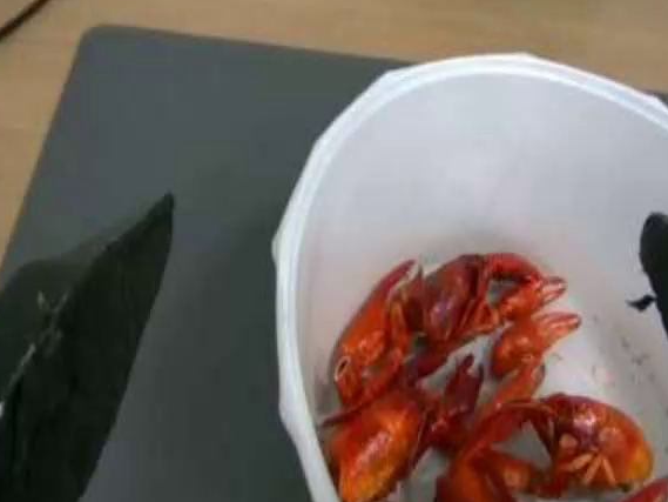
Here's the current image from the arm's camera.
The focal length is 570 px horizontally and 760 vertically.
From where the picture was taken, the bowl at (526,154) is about 27.7 centimeters away.
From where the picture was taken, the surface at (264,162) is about 34.4 centimeters away.
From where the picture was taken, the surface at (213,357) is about 27.4 centimeters away.
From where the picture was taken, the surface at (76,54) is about 37.4 centimeters away.
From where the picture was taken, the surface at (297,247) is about 19.3 centimeters away.
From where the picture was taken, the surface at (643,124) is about 25.5 centimeters away.
